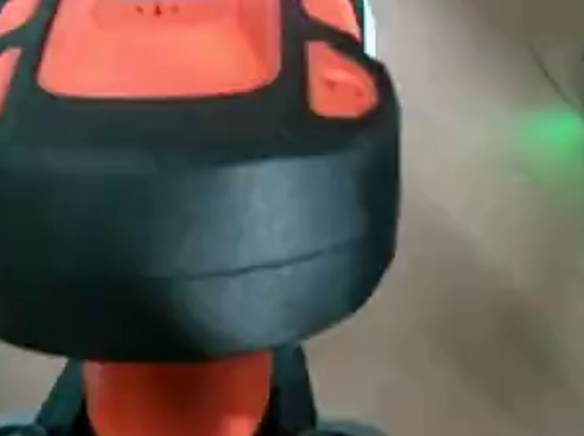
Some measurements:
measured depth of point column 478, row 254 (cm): 75.6
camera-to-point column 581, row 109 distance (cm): 86.0
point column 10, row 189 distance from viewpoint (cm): 8.1
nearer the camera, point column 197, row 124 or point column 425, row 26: point column 197, row 124
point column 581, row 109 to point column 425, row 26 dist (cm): 25.1
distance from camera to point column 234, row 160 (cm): 8.1
